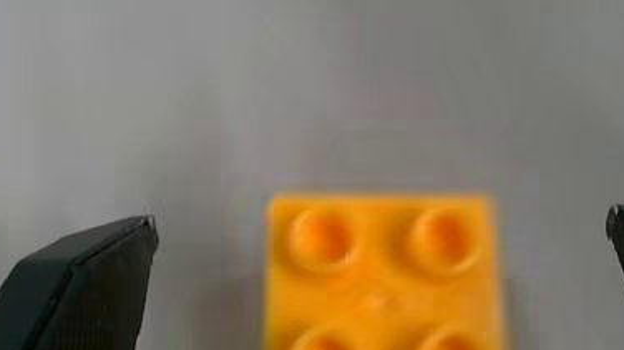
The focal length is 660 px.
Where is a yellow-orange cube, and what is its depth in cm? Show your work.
Position in the image: (384, 302)
Edge pixels: (266, 314), (503, 314)
Apparent size = 503 − 266 = 237 px
Physical size ≈ 3.5 cm
Distance from the camera = focal length × physical size ÷ apparent size = 660 × 3.5 ÷ 237 = 9.7 cm
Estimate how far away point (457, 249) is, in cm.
10.0
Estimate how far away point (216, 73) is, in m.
0.137
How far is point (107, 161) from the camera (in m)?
0.128
